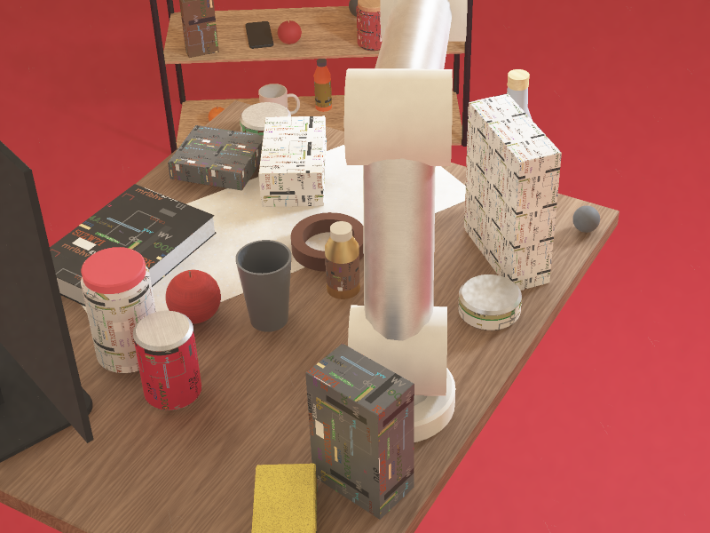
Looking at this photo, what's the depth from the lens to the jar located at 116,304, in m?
Approx. 1.54 m.
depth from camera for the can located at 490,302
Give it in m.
Approx. 1.66 m.
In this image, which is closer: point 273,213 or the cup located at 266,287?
The cup located at 266,287.
